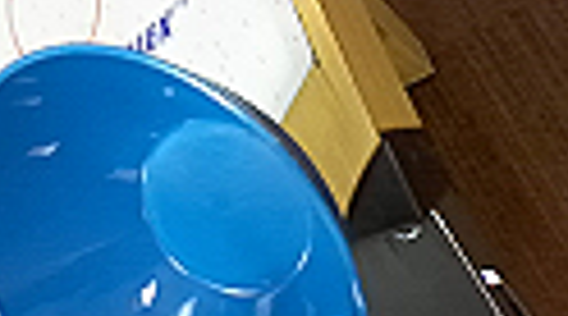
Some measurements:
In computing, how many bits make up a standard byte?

Eight bits

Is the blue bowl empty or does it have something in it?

The blue bowl looks empty.

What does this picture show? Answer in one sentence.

A shiny blue bowl is seen close up from above, with a white speckled surface bearing blue lettering, tan cardboard-like flaps, a black object and a dark brown wood-look surface around it.

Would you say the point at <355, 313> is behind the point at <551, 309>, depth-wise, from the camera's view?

nope

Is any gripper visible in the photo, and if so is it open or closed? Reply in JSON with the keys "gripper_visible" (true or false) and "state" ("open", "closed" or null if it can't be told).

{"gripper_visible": false, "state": null}

